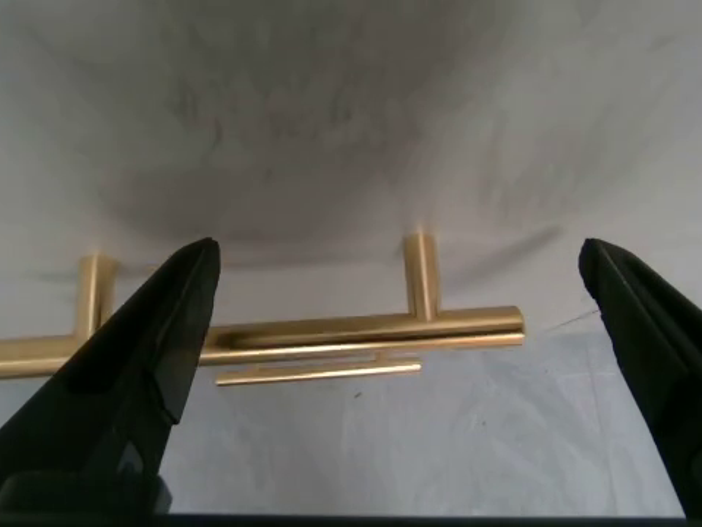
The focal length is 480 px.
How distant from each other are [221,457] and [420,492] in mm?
211

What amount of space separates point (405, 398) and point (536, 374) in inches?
5.81

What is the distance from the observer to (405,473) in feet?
1.628

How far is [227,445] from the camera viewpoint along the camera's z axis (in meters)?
0.507

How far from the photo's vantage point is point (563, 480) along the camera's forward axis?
1.616 feet

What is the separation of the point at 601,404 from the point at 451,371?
16.9cm

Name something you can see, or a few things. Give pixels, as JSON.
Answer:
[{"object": "brass handle", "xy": [253, 340]}]

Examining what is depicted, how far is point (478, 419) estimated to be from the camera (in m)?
0.510

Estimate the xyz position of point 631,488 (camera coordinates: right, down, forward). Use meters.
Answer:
(0.296, 0.238, 0.491)

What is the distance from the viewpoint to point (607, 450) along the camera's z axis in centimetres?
50.1

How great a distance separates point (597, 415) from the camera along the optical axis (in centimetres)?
51.0

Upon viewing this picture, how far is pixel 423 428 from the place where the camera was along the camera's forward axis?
0.508 meters

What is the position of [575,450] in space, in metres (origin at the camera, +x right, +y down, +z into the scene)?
(0.240, 0.200, 0.501)

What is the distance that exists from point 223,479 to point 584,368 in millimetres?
408

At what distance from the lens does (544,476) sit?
49.4 cm
